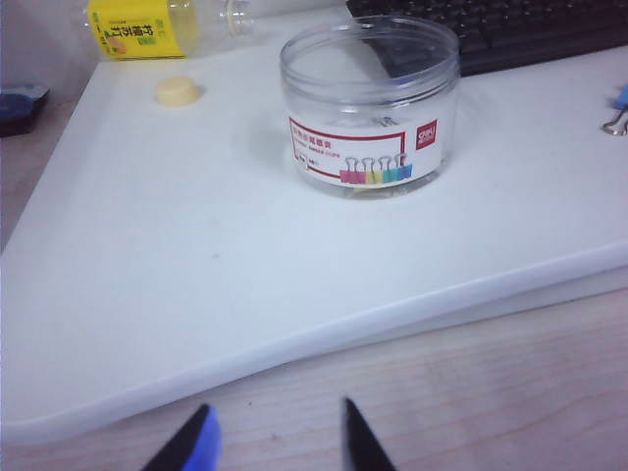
### Is the yellow-labelled bottle found on the right side of the jaws from the camera's view?
A: No B: Yes
A

### Is the yellow cap found on the right side of the jaws from the camera's view?
A: Yes B: No
B

### Homework: in the wrist camera image, how far above or below the gripper axis is the yellow-labelled bottle?
A: 50mm down B: 50mm up
B

### If the hand keeps moving straight where it points, how far until the fingertips are level with the yellow cap?
A: 314mm B: 679mm C: 67mm D: 146mm
A

